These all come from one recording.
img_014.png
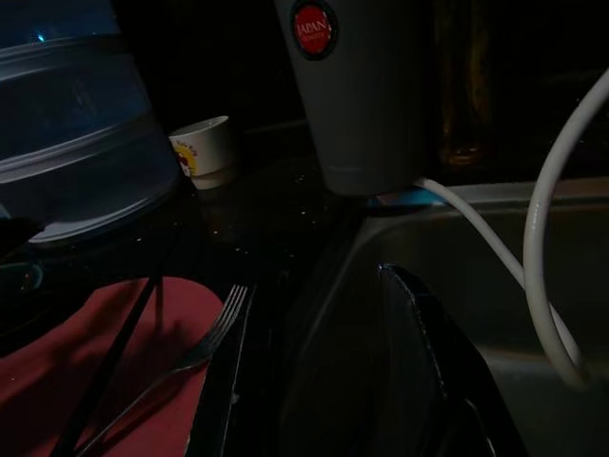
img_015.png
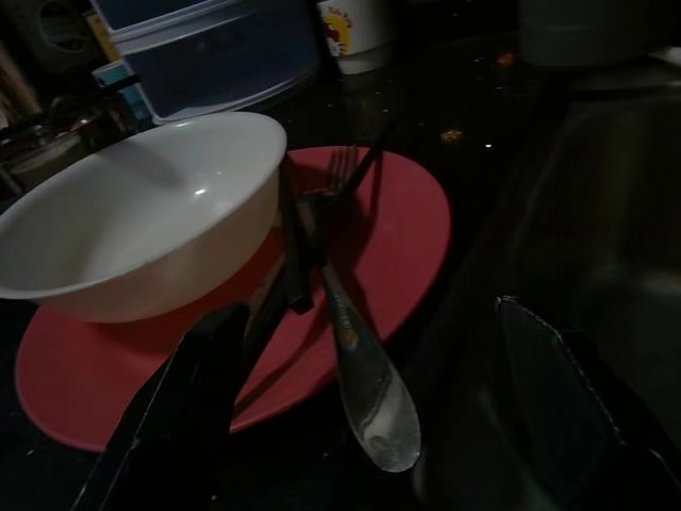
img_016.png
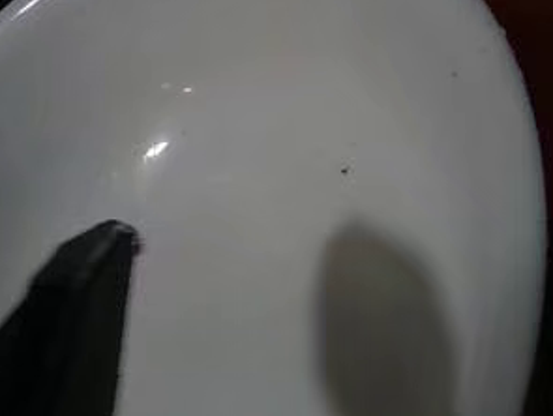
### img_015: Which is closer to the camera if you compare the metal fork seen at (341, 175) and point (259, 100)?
The metal fork seen at (341, 175).

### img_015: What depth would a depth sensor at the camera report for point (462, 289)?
Approximately 19.2 cm.

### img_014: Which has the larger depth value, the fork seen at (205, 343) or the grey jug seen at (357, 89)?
I'd go with the grey jug.

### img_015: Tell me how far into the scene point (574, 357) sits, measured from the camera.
The depth is 7.8 cm.

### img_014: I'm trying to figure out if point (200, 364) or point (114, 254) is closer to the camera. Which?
The closer one is point (200, 364).

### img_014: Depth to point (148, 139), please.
That's 52.5 cm.

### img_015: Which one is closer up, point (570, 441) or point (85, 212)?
Point (570, 441) is nearer.

